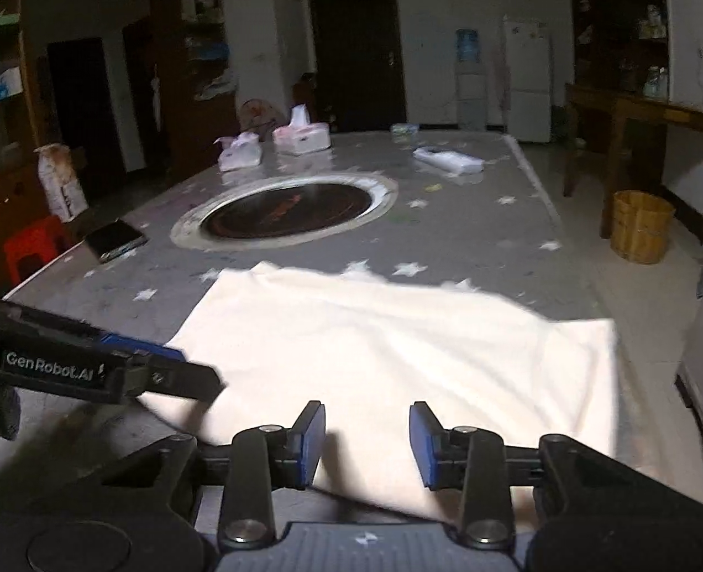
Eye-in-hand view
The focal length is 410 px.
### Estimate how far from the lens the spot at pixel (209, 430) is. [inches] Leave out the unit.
7.3

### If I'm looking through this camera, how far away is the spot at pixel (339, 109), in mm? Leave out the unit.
4561

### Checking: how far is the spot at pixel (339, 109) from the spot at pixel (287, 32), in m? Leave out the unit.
1.147

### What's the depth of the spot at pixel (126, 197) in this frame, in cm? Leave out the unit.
381.1

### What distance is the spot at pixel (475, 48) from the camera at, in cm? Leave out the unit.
391.2

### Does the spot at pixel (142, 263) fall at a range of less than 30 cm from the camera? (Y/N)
N

